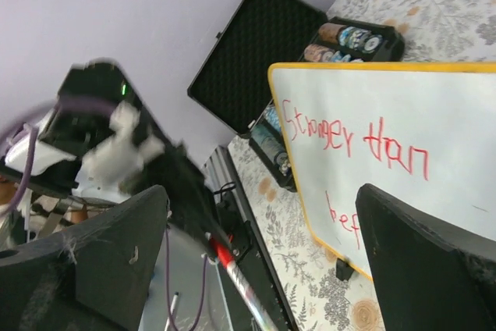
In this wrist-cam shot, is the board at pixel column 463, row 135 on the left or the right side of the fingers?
Right

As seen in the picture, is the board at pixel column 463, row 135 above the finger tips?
Yes

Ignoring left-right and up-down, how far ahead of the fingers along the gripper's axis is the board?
0.073 m

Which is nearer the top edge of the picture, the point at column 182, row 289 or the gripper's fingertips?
The gripper's fingertips

